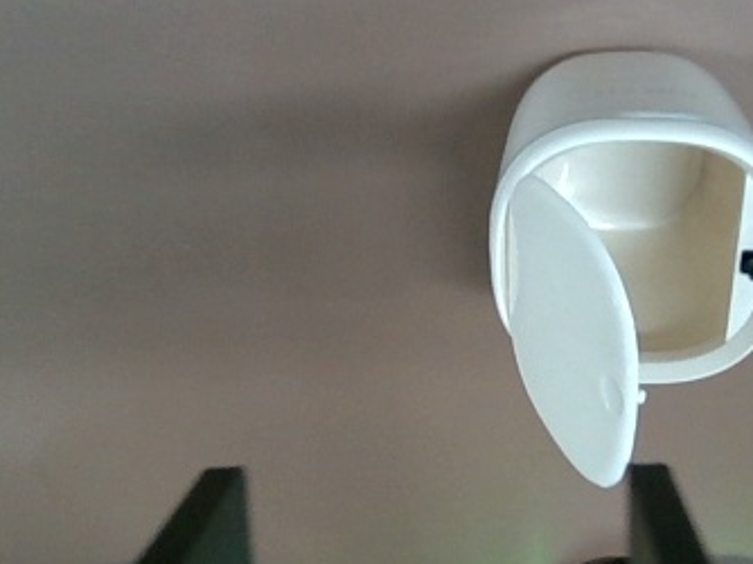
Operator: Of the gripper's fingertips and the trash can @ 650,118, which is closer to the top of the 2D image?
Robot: the trash can @ 650,118
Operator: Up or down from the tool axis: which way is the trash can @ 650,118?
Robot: up
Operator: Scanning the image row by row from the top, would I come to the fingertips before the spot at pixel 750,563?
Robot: yes
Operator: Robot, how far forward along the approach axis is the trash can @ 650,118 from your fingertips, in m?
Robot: 0.230
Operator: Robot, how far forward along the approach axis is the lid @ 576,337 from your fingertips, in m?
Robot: 0.193
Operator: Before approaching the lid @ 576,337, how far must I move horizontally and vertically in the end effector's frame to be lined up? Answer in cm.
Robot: right 4.0, down 3.7
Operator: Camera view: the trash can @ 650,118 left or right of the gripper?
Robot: right
